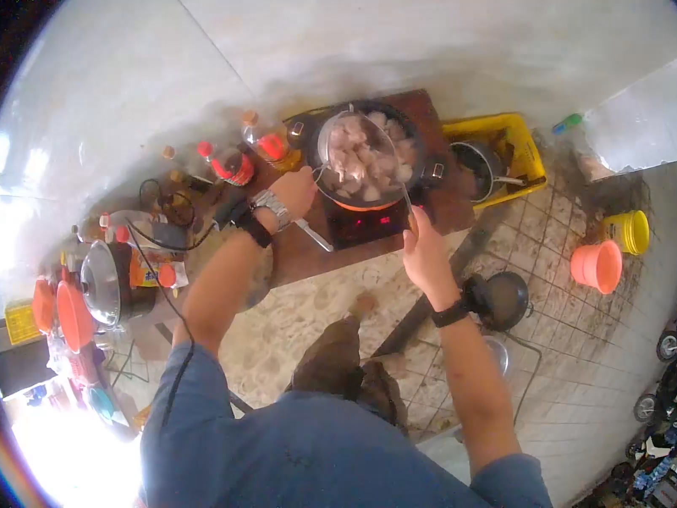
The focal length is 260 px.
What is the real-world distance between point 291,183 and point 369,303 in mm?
991

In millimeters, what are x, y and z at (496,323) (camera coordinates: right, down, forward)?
(905, 412, 1265)

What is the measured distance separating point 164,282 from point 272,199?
645 mm

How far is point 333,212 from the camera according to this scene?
0.747 meters

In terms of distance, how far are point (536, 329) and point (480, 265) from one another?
2.090 ft

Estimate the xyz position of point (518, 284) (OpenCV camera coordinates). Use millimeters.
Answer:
(1078, 185, 1286)

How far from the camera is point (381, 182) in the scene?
23.10 inches

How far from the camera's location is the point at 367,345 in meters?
1.368

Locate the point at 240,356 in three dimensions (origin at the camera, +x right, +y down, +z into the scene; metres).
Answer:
(-0.626, 0.625, 1.444)

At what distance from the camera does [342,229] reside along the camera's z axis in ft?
2.449

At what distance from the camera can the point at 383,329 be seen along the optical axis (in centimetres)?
136.7

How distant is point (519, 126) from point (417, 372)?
157.3cm

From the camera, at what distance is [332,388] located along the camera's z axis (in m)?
0.551

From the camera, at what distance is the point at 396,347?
1.367 meters

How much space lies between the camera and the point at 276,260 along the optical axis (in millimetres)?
764

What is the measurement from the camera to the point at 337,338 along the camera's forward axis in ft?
2.862
